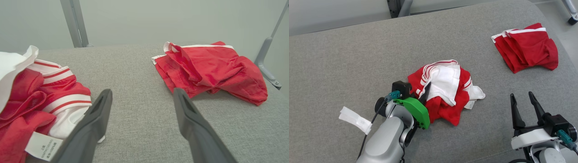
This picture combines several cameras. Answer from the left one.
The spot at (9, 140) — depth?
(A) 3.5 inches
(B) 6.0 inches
B
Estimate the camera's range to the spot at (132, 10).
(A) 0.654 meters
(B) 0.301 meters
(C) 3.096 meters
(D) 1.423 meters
A
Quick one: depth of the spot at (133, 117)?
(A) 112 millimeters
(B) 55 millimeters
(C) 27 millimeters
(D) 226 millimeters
D
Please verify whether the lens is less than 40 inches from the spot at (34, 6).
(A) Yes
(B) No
A
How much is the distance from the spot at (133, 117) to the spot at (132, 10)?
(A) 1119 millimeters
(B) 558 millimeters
B
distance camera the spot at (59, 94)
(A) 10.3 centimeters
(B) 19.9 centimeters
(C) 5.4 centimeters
B
